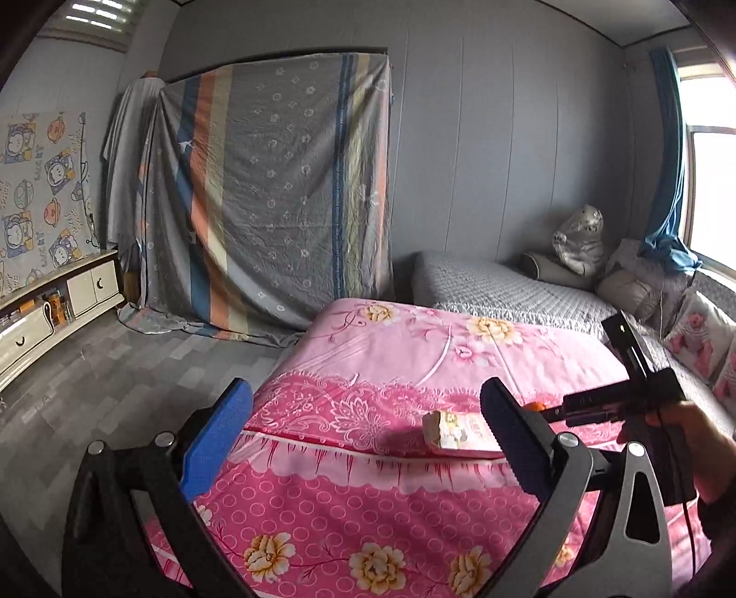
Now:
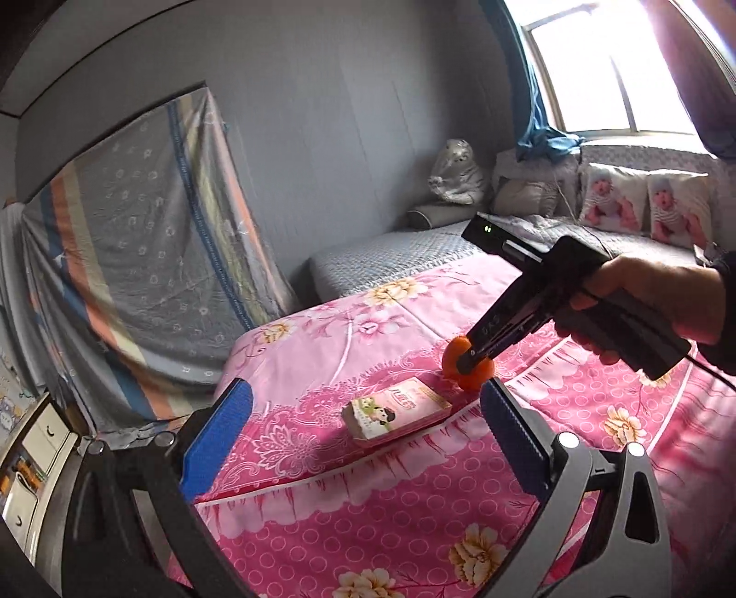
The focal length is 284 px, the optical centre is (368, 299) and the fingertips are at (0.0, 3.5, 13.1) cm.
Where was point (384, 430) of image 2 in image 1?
[455, 446]
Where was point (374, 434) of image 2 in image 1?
[447, 446]
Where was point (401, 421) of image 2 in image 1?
[468, 445]
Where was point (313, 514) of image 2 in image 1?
[365, 485]
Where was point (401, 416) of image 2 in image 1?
[470, 442]
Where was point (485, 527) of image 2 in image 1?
[486, 553]
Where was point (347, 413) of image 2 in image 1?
[430, 418]
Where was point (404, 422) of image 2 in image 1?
[469, 447]
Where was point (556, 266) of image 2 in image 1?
[651, 385]
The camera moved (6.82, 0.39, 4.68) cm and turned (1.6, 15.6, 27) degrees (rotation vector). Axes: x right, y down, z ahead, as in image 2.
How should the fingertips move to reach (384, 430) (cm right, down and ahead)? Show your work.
In image 1: (455, 446)
Lens distortion: too large to triangulate
Estimated depth ≈ 23.1 cm
Right of the camera ≈ 1.5 cm
Down from the camera ≈ 11.6 cm
From the fingertips = (right, down, depth) - fingertips = (1.5, 11.6, 23.1) - (0.0, 3.5, 13.1) = (1.5, 8.1, 10.0) cm
Between the fingers? no
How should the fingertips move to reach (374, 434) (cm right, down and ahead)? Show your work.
In image 1: (447, 446)
Lens distortion: too large to triangulate
Estimated depth ≈ 22.7 cm
Right of the camera ≈ 0.6 cm
Down from the camera ≈ 11.8 cm
From the fingertips = (right, down, depth) - fingertips = (0.6, 11.8, 22.7) - (0.0, 3.5, 13.1) = (0.6, 8.3, 9.6) cm
Between the fingers? no
